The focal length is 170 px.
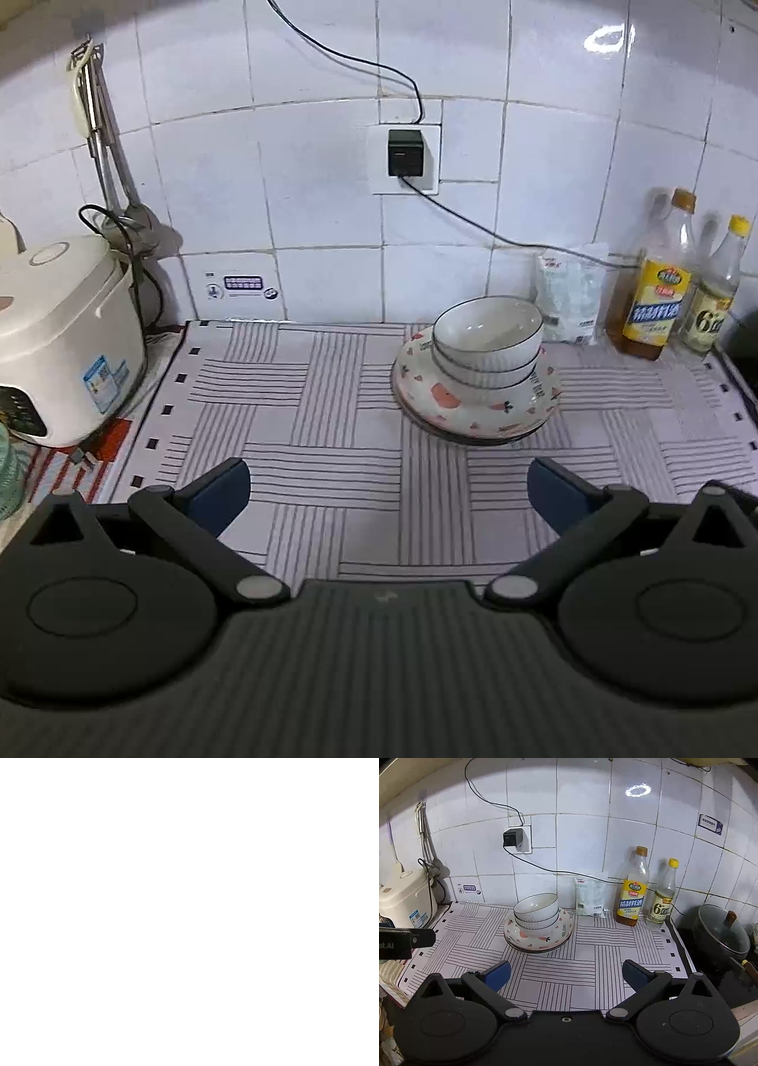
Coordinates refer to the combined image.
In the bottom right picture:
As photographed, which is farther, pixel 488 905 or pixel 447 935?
pixel 488 905

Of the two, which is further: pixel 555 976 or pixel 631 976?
pixel 555 976

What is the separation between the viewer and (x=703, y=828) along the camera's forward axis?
404mm

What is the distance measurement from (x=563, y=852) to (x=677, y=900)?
466mm

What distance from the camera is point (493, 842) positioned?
522mm

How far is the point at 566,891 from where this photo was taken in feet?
2.035

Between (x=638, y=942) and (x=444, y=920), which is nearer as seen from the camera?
(x=638, y=942)

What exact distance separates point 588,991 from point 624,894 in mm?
310

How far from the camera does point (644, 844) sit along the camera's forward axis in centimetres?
48.3

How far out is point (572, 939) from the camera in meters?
0.530

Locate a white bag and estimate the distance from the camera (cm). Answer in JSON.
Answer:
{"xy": [591, 898], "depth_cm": 56.5}

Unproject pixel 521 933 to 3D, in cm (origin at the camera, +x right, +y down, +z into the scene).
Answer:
(-12.9, 3.5, 50.9)

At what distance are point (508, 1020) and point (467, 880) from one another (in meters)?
0.709

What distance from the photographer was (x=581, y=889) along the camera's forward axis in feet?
1.849

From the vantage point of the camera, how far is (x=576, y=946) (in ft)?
1.658

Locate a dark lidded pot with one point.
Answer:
(721, 931)

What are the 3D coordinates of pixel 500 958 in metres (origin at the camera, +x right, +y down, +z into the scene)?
(-0.184, 0.103, 0.465)

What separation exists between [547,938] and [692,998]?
0.457 metres

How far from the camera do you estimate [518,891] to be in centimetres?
63.7
